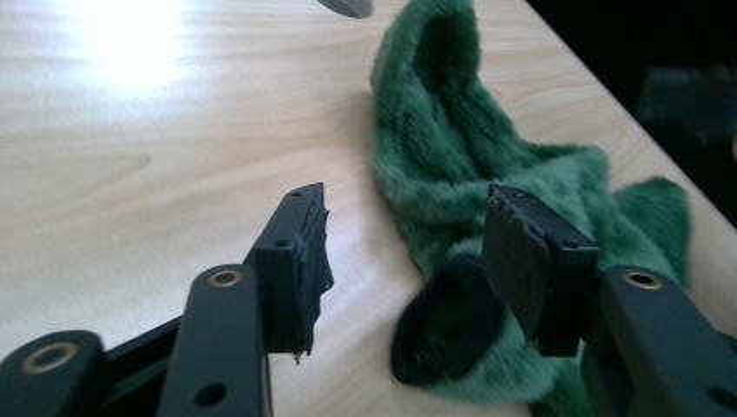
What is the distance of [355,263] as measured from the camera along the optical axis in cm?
14.8

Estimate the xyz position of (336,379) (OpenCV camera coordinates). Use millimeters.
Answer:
(-11, 56, 123)

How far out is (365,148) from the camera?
0.605 feet

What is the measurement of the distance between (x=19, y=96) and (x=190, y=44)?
68 mm

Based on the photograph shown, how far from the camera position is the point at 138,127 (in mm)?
138

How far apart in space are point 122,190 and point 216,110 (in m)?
0.051

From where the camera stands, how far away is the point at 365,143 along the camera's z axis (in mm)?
186

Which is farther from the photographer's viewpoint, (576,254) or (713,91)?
(713,91)

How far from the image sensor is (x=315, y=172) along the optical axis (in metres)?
0.163

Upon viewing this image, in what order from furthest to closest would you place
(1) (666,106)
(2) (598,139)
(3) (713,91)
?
(2) (598,139), (1) (666,106), (3) (713,91)

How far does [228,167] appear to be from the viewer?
14.6cm

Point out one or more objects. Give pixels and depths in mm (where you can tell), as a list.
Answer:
- dark-lined cuff (447, 320): 140 mm
- green garment (487, 198)

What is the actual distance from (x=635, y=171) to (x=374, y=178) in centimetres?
25.8

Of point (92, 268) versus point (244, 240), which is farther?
point (244, 240)

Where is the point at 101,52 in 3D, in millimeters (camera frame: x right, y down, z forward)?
(-105, -62, 148)

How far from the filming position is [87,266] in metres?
0.109

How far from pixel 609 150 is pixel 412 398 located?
282mm

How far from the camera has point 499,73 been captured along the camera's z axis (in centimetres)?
29.4
